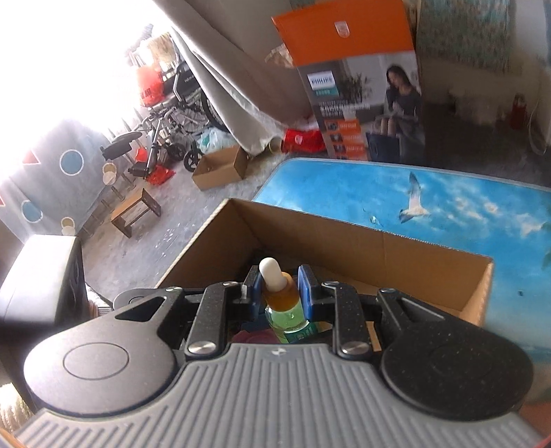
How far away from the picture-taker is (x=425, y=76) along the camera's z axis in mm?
1123

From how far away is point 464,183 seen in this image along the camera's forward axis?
0.344m

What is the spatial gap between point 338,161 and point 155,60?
210.6 cm

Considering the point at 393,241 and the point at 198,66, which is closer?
the point at 393,241

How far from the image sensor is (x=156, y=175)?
188.4 centimetres

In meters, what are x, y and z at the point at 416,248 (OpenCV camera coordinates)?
(0.127, 0.024, 0.210)

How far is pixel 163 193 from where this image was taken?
178.4 cm

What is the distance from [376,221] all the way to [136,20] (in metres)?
2.426

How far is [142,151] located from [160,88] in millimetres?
510

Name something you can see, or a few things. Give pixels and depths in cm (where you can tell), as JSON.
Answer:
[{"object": "box", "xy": [345, 249], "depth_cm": 28.4}, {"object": "speaker", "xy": [39, 277]}]

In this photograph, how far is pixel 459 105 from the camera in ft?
3.495

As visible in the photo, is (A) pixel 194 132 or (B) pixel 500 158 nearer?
(B) pixel 500 158

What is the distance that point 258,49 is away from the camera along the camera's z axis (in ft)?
3.605

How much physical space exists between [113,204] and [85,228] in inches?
14.09

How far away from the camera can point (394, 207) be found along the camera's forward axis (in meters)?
0.384

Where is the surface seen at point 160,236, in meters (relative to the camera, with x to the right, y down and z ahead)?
(-0.689, 0.077, 1.451)

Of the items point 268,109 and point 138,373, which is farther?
point 268,109

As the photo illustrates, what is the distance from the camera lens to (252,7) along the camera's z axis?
985mm
